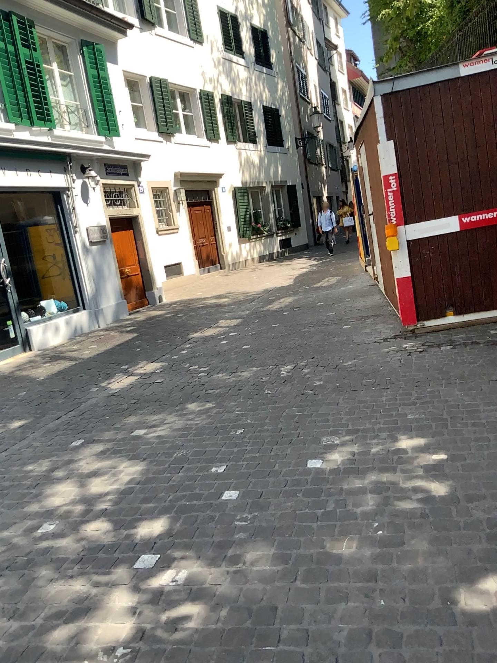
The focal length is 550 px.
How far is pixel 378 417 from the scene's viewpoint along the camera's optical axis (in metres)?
3.60

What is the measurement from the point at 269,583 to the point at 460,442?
140 cm

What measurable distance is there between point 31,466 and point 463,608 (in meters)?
3.04

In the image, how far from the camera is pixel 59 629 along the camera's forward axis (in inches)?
83.5

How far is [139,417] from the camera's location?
4.54 metres

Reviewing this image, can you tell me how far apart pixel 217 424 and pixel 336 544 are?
6.02ft

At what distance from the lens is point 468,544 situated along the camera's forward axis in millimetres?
2160

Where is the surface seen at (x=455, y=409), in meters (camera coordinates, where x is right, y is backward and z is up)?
(1.29, -3.45, -0.50)

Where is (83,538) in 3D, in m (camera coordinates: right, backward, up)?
(-0.84, -2.77, -1.05)

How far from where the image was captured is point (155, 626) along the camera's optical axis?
2.03 metres

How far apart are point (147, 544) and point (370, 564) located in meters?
1.06

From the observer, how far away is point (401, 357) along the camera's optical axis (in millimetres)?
4828

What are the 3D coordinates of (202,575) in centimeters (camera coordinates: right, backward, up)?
(-20, -230, -102)

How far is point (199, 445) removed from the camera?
371 centimetres

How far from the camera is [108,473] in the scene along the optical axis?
3.51m

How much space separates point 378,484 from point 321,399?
1.46m

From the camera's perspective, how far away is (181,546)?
2.53 meters

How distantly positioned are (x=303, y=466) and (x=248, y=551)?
80 centimetres
